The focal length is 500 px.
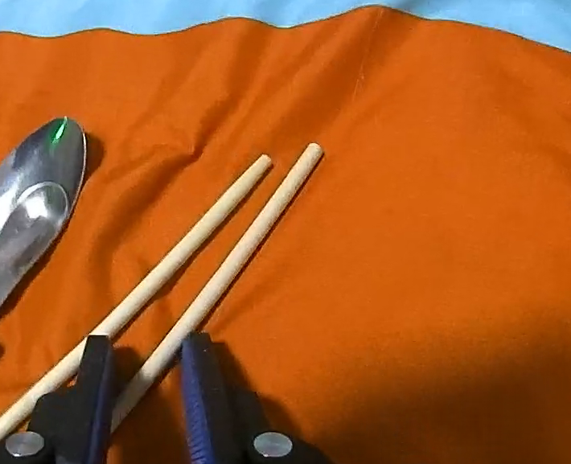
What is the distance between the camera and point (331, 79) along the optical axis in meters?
0.151

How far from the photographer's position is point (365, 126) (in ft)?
0.475

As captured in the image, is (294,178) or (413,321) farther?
(294,178)

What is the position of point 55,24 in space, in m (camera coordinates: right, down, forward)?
(-0.101, -0.097, 0.195)

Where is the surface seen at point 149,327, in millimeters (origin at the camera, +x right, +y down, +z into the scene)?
(-35, 25, 125)

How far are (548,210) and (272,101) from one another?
0.296 ft

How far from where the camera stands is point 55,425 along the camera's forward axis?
8.0cm

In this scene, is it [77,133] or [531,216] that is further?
[77,133]

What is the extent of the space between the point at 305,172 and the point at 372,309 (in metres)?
0.043

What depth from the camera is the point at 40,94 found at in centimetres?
17.5

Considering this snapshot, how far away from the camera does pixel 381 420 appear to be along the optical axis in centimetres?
10.8

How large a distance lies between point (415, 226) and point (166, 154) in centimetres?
7.8

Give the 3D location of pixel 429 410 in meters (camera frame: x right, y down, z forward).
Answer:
(0.036, 0.040, 0.107)

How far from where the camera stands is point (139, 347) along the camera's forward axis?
122 mm

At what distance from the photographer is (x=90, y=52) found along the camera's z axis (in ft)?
0.597

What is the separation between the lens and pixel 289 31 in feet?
0.543

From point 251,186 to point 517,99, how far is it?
0.091 metres

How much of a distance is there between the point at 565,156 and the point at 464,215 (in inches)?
1.68

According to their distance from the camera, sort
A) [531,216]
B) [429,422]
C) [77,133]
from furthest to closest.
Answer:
[77,133]
[531,216]
[429,422]

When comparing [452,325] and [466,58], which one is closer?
[452,325]

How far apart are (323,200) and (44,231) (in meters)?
0.084

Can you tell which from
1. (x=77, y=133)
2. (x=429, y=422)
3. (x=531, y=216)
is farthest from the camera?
(x=77, y=133)

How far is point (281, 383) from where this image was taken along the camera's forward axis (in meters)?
0.115
